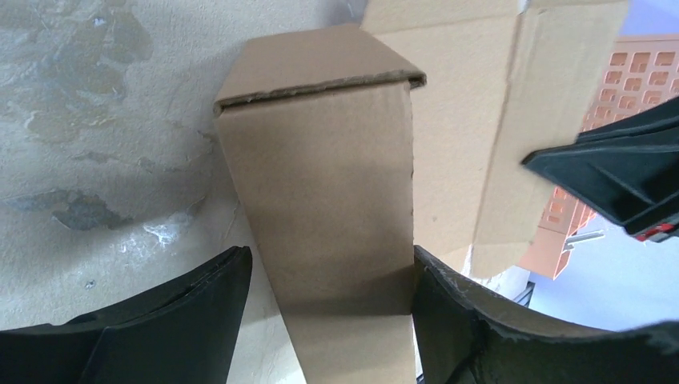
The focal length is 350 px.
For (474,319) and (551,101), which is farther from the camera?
(551,101)

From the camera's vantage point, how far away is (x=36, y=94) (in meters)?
0.12

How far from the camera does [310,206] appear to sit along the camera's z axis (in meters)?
0.11

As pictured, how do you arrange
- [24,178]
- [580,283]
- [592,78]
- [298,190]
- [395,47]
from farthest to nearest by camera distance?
1. [580,283]
2. [592,78]
3. [395,47]
4. [24,178]
5. [298,190]

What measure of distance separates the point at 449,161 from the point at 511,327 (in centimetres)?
17.0

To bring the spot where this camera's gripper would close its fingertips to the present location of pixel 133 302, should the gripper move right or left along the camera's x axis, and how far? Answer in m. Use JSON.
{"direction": "left", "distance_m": 0.044}

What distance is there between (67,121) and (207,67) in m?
0.06

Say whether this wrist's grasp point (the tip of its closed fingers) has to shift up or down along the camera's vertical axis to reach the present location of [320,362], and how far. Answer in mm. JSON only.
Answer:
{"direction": "down", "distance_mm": 46}

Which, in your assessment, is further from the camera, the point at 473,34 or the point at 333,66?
the point at 473,34

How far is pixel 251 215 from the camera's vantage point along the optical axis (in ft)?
0.34

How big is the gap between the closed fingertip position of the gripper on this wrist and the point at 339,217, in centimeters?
4.3

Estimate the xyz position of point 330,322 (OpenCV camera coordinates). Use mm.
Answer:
(-6, 49, 134)

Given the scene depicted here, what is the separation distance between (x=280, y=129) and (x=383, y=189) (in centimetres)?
3.6

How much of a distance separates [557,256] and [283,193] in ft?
1.62

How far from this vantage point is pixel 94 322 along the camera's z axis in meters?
0.07

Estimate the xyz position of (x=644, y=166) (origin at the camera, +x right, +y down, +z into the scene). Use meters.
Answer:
(0.189, -0.018, 0.214)

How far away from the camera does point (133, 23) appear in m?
0.13

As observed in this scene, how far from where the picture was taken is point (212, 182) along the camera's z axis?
0.575 ft

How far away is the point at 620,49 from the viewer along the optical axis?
40.4 cm

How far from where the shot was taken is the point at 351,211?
10.9 cm

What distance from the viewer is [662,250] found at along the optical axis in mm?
638

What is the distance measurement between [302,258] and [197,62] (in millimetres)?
104

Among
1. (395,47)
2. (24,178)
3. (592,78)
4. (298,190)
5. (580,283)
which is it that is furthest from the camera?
(580,283)

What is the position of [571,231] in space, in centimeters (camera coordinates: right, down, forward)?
(33.5, 5.4, 50.5)

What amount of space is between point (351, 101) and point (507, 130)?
165 millimetres

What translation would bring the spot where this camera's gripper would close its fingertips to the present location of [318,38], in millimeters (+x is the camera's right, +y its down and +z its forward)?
(-4, -96, 7)
